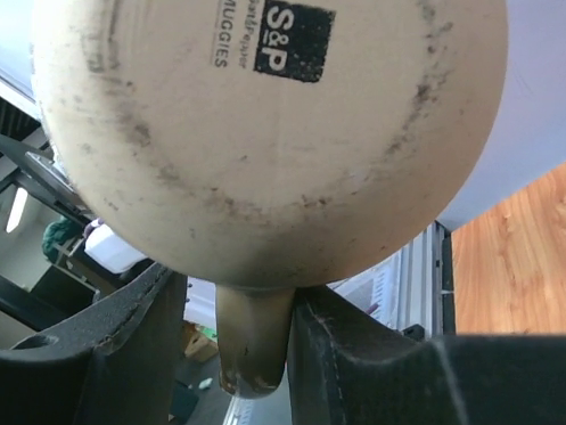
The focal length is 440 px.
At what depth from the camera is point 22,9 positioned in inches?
26.77

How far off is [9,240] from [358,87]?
4.646m

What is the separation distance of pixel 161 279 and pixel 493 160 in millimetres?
635

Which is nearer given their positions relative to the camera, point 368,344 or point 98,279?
point 368,344

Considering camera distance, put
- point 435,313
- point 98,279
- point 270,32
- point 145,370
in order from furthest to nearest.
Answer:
point 435,313 → point 98,279 → point 145,370 → point 270,32

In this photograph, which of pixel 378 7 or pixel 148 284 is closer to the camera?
pixel 378 7

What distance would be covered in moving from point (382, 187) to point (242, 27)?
0.036m

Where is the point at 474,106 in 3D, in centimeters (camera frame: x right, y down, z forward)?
(3.4, -1.9, 8.0)

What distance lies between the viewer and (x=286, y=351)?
113 millimetres

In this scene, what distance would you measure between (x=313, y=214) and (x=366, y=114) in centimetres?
1.9

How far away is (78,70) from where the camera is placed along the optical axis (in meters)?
0.068

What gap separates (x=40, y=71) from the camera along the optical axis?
0.072 metres

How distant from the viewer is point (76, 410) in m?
0.055

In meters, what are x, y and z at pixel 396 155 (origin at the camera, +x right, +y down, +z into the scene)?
(0.019, -0.010, 0.077)

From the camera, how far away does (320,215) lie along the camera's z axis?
0.079m

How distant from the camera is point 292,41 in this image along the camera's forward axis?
0.070 meters

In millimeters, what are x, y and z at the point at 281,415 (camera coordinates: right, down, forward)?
(-3, 359, 792)

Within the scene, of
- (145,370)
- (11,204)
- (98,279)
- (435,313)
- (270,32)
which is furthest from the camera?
(11,204)

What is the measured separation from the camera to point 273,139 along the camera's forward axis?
0.242 ft

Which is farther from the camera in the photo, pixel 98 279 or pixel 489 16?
pixel 98 279

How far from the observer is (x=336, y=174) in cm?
7.6

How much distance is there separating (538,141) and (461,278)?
8.27 inches

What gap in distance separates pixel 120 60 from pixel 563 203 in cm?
58.4
